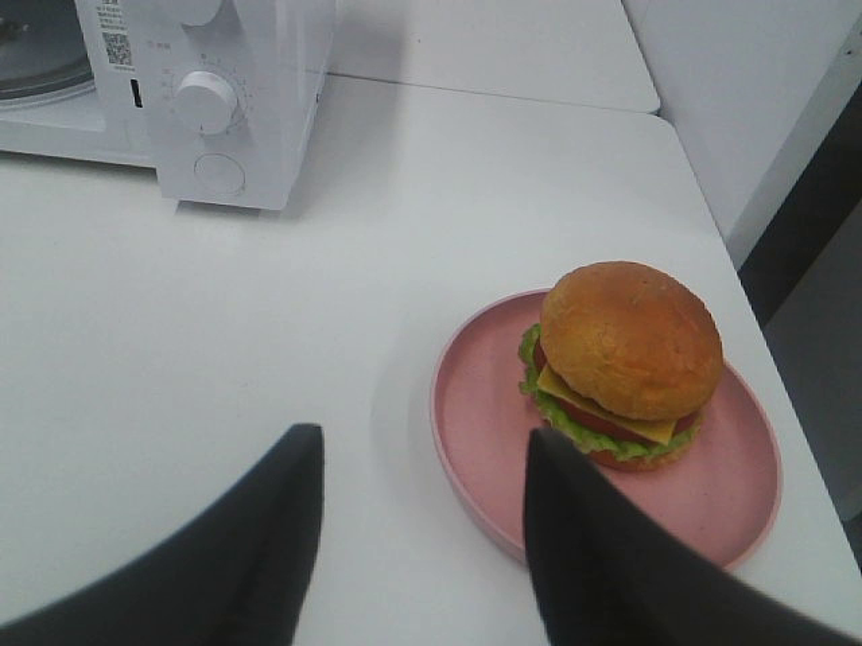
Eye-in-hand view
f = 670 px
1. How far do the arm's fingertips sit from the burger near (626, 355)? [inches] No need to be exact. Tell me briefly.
Distance is 10 inches.
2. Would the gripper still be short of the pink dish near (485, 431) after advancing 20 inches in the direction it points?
No
